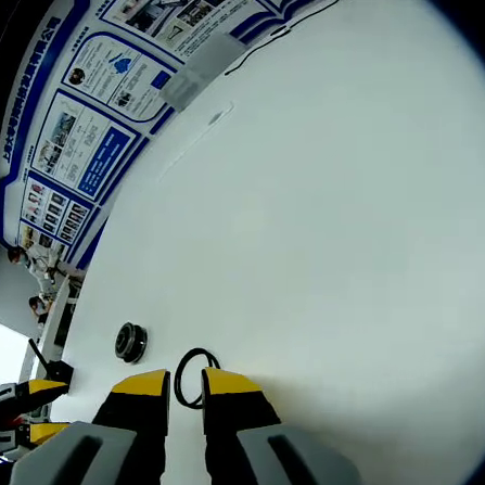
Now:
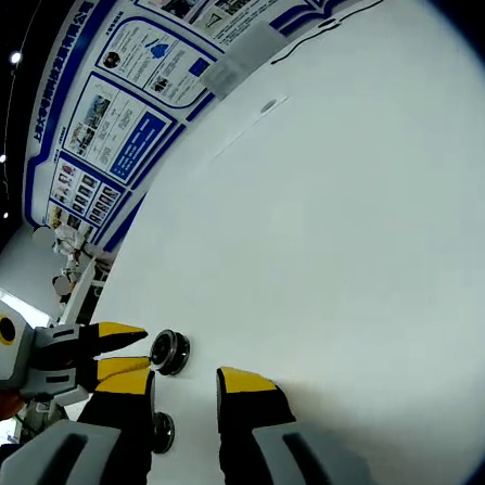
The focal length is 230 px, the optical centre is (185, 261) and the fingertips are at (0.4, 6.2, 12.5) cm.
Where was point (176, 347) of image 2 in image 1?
[134, 337]
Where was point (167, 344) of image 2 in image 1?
[127, 334]
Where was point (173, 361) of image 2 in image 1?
[133, 349]
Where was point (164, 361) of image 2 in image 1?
[125, 349]
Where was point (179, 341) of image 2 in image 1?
[137, 331]
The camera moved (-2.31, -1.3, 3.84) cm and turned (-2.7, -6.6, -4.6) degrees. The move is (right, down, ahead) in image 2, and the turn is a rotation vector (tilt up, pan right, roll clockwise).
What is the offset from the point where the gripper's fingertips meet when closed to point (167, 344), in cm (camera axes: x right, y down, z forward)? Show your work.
Same point in image 1: (127, 334)
Lens distortion: small
With the camera's turn undone = (127, 334) rotated by (2.7, 6.6, 4.6) degrees = (150, 317)
Shift in y = 317 - 344 = -27 px
Pixels from centre = 317 - 261 = 56 px
Depth = (focal length · move down - pixels from centre · move ahead) / shift = (230 · (-1.3) - 56 · 3.84) / (-27) = (-299 - 215.04) / (-27) = -514.04 / (-27) = 19.0 cm
Right of the camera ≈ -1.6 cm
Down from the camera ≈ 7.2 cm
Offset = (right, down, depth) - fingertips = (-1.6, 7.2, 19.0) - (0.4, 6.2, 12.5) = (-2.0, 1.0, 6.5) cm
If I closed now, would that point be between the fingertips? no
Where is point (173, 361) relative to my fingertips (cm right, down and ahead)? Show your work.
Same point in image 1: (133, 349)
Lens distortion: small
With the camera's turn undone = (133, 349) rotated by (2.7, 6.6, 4.6) degrees = (155, 332)
Shift in y = 332 - 361 = -29 px
Pixels from centre = 332 - 261 = 71 px
Depth = (focal length · move down - pixels from centre · move ahead) / shift = (230 · (-1.3) - 71 · 3.84) / (-29) = (-299 - 272.64) / (-29) = -571.64 / (-29) = 19.7 cm
Right of the camera ≈ -1.1 cm
Down from the camera ≈ 9.2 cm
Offset = (right, down, depth) - fingertips = (-1.1, 9.2, 19.7) - (0.4, 6.2, 12.5) = (-1.5, 3.0, 7.2) cm
If I closed now, would that point be between the fingertips? no
